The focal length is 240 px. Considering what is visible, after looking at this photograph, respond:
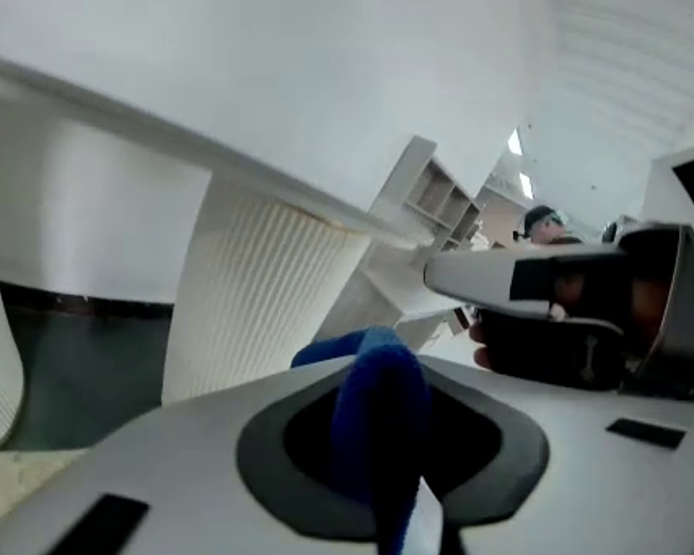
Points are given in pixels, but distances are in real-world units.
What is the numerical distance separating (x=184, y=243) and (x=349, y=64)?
762 mm

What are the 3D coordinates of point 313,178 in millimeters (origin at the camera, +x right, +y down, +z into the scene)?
(-124, -344, 818)

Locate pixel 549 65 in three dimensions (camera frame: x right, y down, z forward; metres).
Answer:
(1.604, -1.660, 1.107)

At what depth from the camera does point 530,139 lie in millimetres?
2578

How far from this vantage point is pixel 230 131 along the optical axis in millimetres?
573

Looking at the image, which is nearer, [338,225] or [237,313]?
[338,225]

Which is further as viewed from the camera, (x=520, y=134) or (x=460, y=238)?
(x=520, y=134)

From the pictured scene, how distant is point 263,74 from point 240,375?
0.706 m

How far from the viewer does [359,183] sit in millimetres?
946

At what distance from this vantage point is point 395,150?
0.929 metres

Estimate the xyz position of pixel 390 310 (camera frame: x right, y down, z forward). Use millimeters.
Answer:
(170, 133, 983)

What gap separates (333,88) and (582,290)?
2.681 ft

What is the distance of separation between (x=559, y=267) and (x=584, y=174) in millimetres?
4353

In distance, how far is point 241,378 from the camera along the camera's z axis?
0.442 m

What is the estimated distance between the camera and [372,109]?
2.447ft

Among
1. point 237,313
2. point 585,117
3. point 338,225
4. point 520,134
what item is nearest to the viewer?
point 338,225

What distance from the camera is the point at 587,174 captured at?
2.360 meters

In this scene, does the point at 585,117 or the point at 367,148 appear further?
the point at 585,117

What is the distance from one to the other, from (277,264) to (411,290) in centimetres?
88.7

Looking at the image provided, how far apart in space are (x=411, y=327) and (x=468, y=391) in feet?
5.078

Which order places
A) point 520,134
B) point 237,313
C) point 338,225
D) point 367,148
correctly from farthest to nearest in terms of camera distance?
1. point 520,134
2. point 367,148
3. point 237,313
4. point 338,225

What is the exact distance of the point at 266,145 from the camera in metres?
0.653

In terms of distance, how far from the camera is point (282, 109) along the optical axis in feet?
1.975
